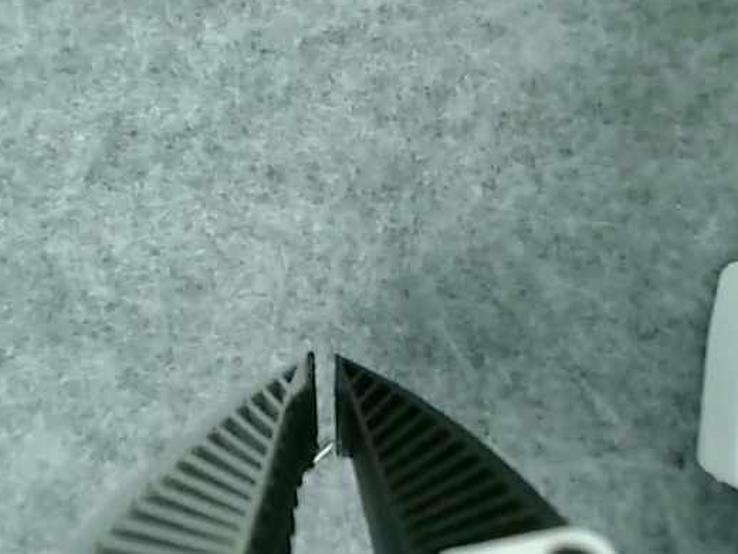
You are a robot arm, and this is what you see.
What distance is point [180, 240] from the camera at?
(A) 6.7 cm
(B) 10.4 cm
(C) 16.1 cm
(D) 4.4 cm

(C) 16.1 cm

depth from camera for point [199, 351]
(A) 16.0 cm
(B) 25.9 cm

(A) 16.0 cm

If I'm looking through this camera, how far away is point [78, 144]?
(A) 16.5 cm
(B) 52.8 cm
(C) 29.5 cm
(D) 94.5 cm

(A) 16.5 cm

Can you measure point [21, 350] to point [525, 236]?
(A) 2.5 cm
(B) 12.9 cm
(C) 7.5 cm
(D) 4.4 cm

(B) 12.9 cm

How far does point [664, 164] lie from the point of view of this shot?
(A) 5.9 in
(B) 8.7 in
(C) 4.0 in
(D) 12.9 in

(A) 5.9 in

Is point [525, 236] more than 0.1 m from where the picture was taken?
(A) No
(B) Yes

(B) Yes

